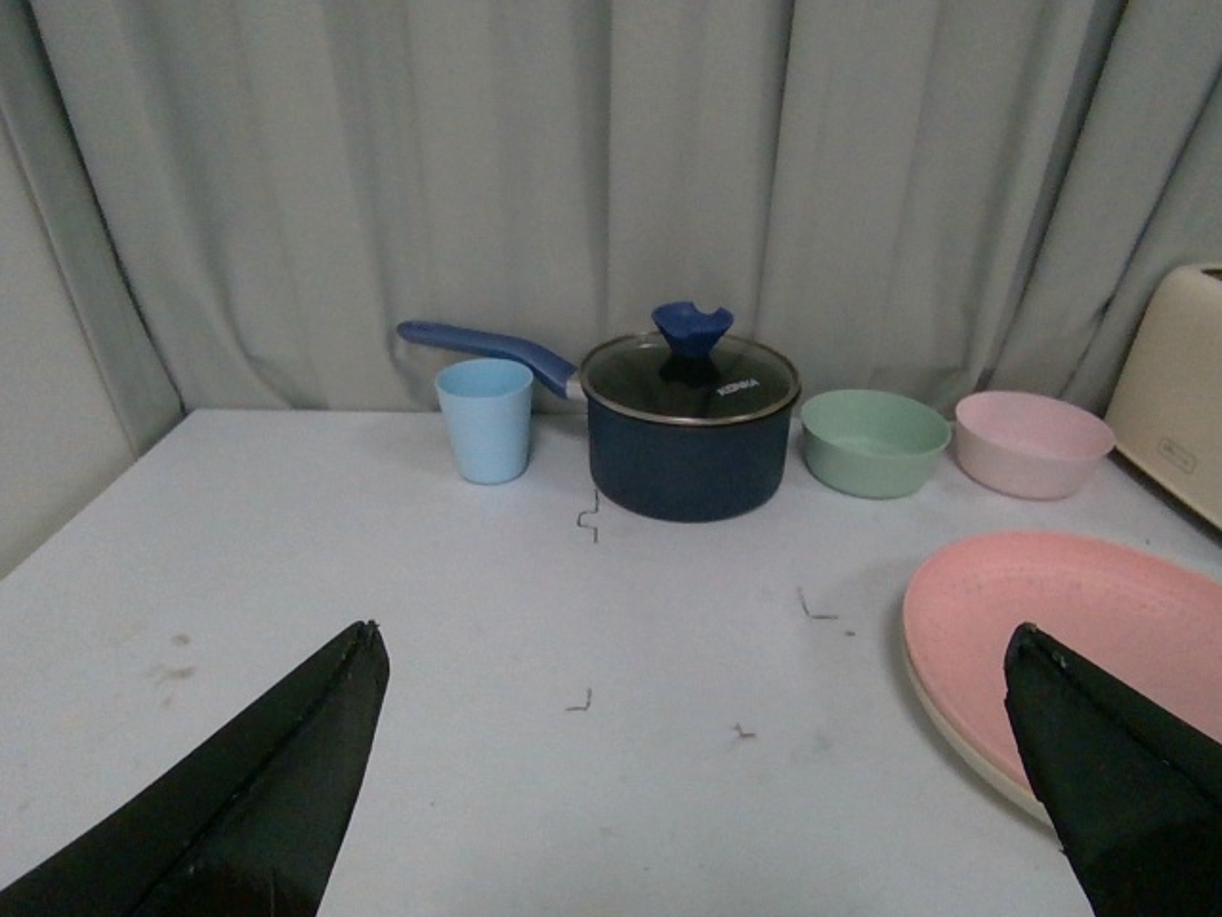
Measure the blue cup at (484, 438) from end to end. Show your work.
Physical size ≈ 10.2 cm
Edge pixels: (484, 360), (484, 484)
Size in the image = 484 - 360 = 124 px
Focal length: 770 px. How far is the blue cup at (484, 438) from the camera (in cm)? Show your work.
Depth = focal length · physical size / size in the image = 770 · 10.2 / 124 = 63.3 cm
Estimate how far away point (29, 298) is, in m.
0.544
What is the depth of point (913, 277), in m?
0.629
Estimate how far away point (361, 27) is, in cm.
52.6
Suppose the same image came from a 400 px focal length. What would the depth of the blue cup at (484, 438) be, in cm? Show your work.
Depth = focal length · physical size / size in the image = 400 · 10.2 / 124 = 32.9 cm
